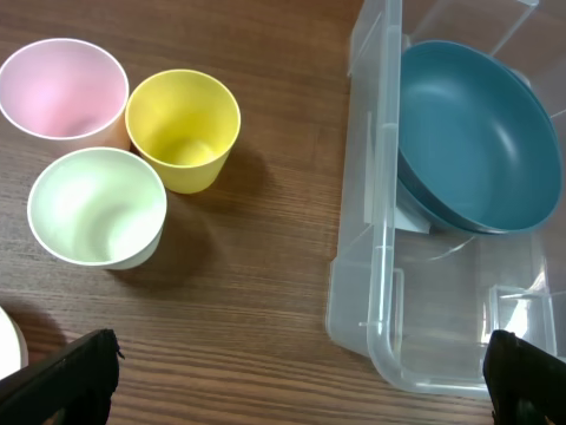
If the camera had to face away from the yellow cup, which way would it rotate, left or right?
right

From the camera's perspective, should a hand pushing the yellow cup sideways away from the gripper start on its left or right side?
right

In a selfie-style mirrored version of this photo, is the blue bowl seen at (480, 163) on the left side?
yes

